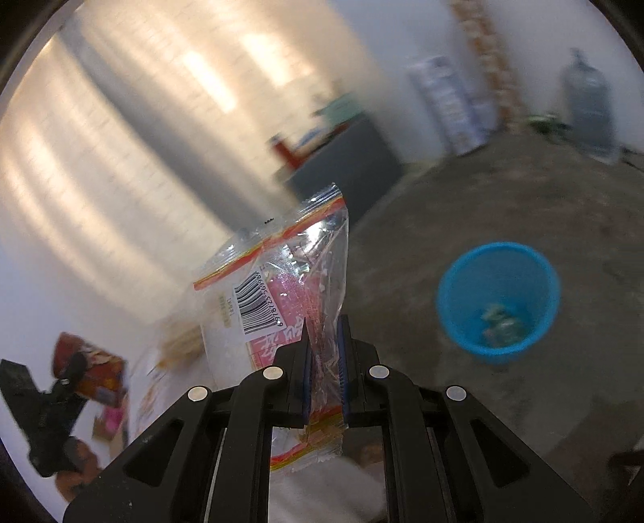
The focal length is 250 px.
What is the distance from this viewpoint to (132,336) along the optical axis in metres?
1.17

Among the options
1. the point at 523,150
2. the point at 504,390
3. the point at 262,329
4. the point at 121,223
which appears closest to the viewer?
the point at 262,329

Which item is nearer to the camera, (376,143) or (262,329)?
(262,329)

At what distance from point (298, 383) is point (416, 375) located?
2.045ft

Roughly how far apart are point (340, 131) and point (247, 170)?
488 mm

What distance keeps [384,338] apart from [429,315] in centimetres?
15.5

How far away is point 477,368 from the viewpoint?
0.50 metres

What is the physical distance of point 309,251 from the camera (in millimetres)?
142

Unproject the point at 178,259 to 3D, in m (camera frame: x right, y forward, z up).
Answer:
(-0.811, 1.175, 0.037)

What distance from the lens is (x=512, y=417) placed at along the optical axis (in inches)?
14.38

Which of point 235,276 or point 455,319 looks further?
point 455,319

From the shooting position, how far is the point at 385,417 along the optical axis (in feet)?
0.21

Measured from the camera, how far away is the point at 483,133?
953 millimetres

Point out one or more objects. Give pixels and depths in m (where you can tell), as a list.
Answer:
- bin (499, 301): 0.473 m
- water jug (587, 105)
- floor (442, 201): 0.947 m
- cabinet (354, 161): 1.103 m
- wrapper (290, 297): 0.133 m

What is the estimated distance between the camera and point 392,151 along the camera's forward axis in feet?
3.79

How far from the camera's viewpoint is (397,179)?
1230mm

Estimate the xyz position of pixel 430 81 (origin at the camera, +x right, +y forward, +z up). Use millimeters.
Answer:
(468, 845, 853)

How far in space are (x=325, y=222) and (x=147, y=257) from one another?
1359 mm
